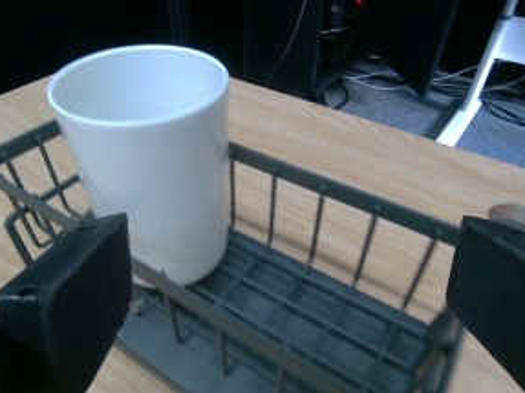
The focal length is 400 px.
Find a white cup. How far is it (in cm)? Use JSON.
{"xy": [136, 95], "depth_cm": 19.9}
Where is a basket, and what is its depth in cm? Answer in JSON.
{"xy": [306, 342], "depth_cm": 20.3}
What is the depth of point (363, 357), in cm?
19.8
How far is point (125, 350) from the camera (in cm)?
22.4
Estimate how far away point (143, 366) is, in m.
0.22
